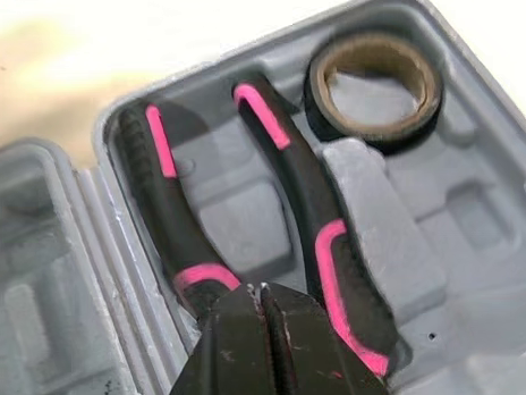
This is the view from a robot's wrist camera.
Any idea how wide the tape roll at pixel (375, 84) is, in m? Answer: 0.042 m
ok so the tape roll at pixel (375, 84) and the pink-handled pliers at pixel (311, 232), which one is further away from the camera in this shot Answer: the tape roll
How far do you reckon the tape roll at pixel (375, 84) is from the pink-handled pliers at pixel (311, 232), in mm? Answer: 60 mm
